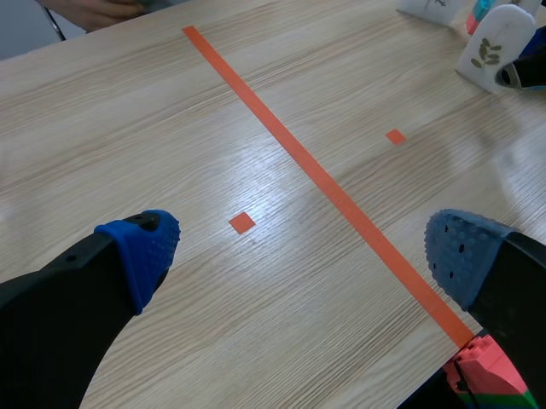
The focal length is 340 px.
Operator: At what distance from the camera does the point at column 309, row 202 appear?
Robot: Approx. 35.8 cm
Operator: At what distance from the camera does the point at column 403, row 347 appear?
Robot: Approx. 28.9 cm
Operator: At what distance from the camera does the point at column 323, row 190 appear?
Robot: Approx. 36.6 cm
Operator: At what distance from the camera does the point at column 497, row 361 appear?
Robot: Approx. 25.8 cm
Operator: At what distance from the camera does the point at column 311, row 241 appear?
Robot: Approx. 33.6 cm
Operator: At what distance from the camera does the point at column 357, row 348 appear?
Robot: Approx. 28.7 cm
